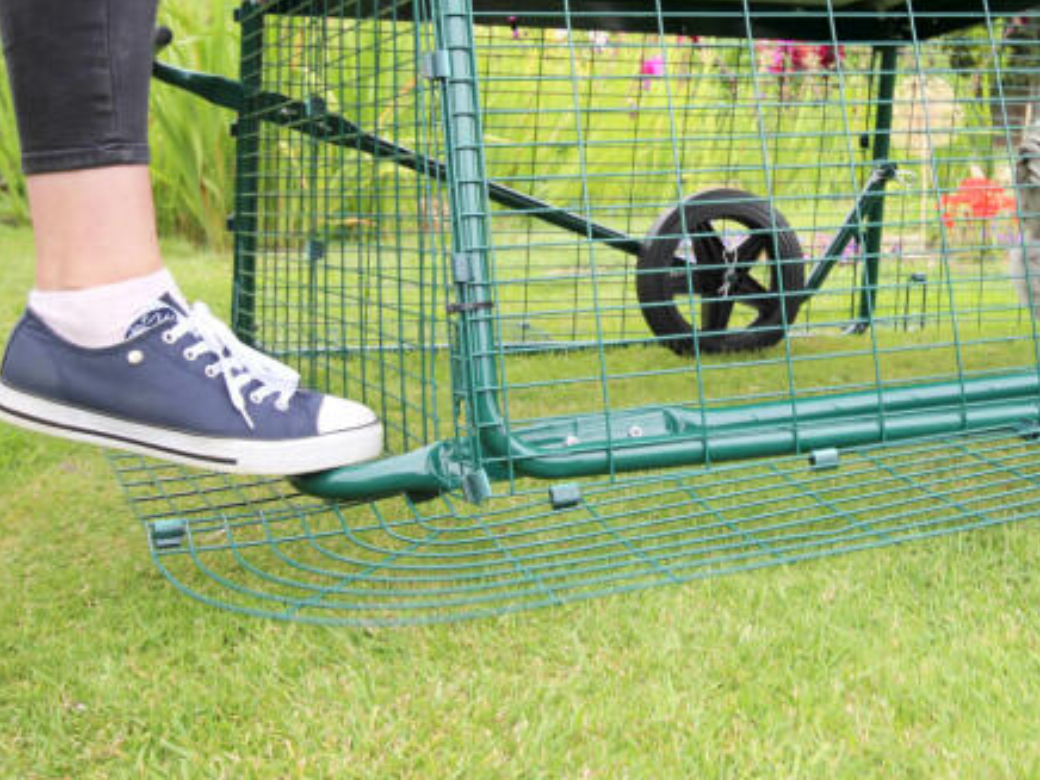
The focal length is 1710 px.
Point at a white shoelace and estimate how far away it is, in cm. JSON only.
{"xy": [232, 361], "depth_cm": 123.4}
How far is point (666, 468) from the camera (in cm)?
133.4
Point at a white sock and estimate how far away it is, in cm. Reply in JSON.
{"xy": [101, 308], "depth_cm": 117.9}
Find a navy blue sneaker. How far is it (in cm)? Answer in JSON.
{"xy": [180, 397], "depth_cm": 119.8}
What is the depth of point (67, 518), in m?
1.535
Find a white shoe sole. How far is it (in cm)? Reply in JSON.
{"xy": [192, 442], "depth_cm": 120.4}
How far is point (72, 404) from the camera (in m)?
1.195
